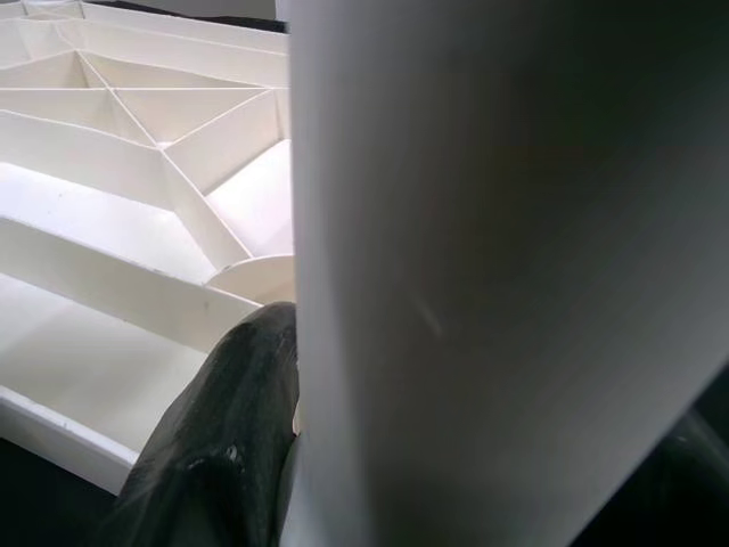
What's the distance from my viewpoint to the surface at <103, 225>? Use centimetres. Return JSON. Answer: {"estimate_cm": 21}
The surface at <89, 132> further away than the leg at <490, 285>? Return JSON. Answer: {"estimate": true}
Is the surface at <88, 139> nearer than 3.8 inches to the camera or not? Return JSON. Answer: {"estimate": false}
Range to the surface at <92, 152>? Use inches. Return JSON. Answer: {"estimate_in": 9}
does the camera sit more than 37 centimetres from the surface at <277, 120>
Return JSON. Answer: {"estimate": false}
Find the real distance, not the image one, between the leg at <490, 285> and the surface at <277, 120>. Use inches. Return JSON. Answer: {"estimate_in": 11}
